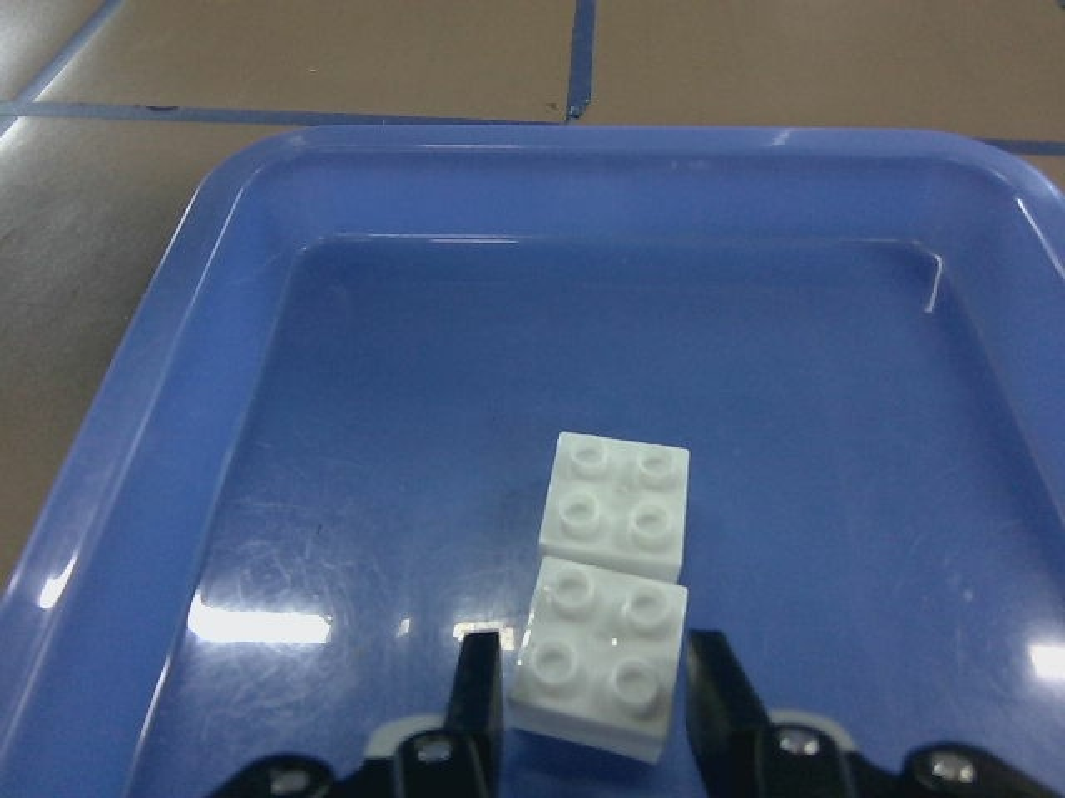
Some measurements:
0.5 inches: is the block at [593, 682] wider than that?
Yes.
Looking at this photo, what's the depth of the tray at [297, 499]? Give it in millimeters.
Depth: 205 millimeters.
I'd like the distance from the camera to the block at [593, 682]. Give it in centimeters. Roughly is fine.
Looks like 16 centimeters.
